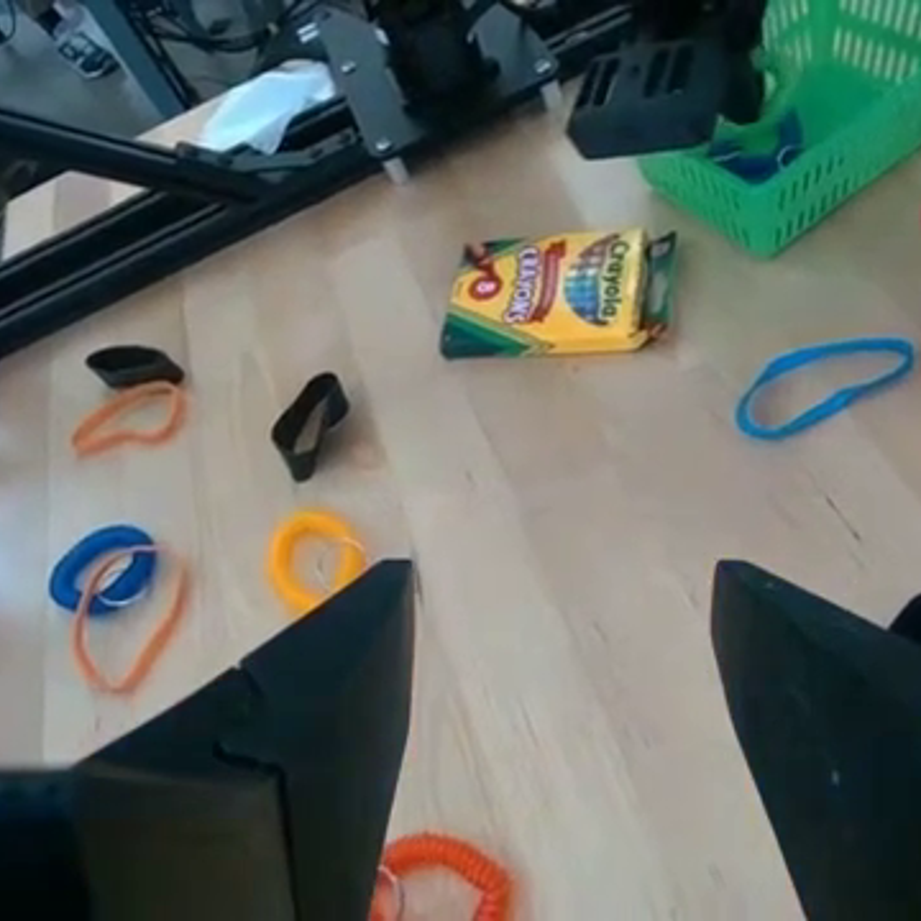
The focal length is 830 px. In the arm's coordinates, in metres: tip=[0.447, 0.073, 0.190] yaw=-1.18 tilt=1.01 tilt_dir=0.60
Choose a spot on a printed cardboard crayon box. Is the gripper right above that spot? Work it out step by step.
Printed cardboard crayon box: at (558, 292)
Where the gripper would land: (727, 861)
Offset right in the image: about -0.040 m
Offset up in the image: about 0.255 m
Image right, in the arm's axes = (cos(yaw), sin(yaw)) = (cos(-1.18), sin(-1.18)) = (0.381, -0.925)
Image up, in the arm's axes = (-sin(yaw), cos(yaw)) = (0.925, 0.381)
Move = offset right * image right + offset up * image up = -0.040 * (0.381, -0.925) + 0.255 * (0.925, 0.381) = (0.221, 0.134) m
Target = tip + move = (0.447, 0.073) + (0.221, 0.134) = (0.668, 0.207) m
Length of the move = sqrt(0.221^2 + 0.134^2) = 0.258 m
Lined up (within 0.02 m)? 0.258 >= 0.02, so no
